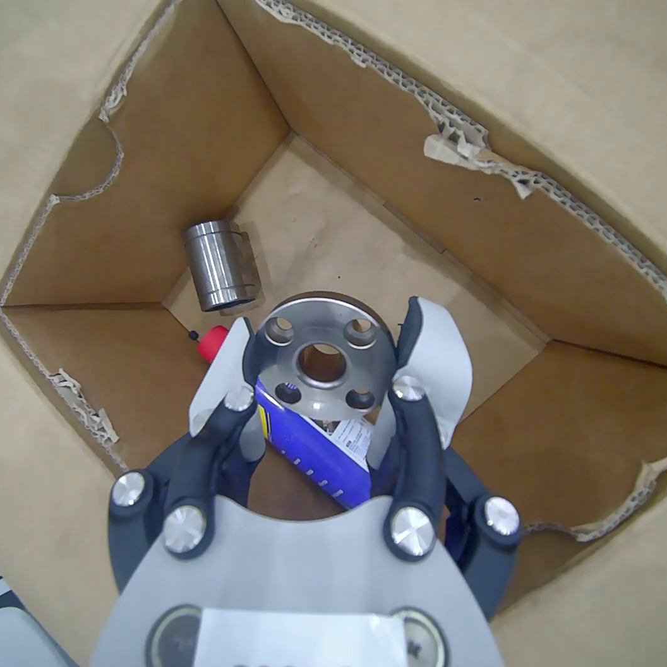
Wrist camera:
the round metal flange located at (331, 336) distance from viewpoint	0.114 m.
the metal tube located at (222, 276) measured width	0.047 m.
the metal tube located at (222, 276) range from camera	0.251 m.
